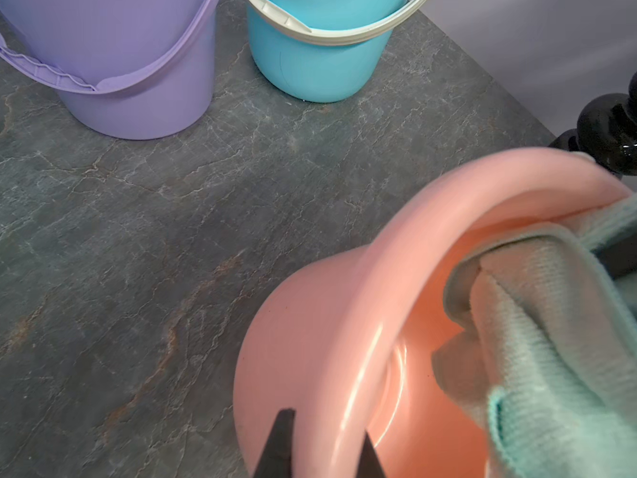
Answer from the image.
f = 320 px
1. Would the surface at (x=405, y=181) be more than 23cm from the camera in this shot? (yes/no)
Yes.
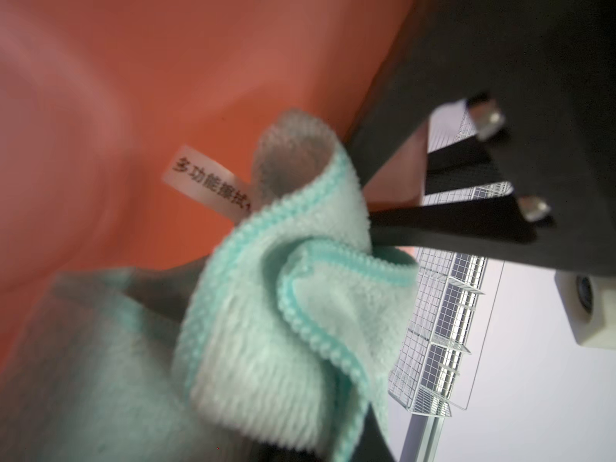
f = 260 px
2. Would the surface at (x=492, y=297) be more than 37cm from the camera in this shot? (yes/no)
Yes.
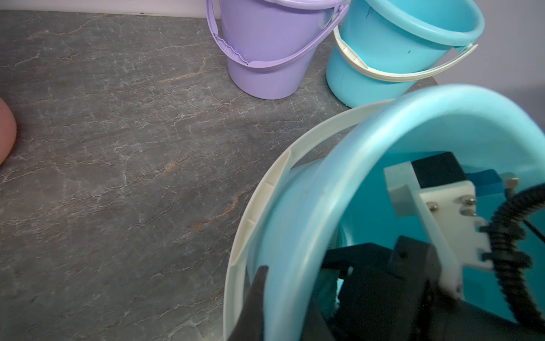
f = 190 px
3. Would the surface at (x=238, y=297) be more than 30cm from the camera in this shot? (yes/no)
No.
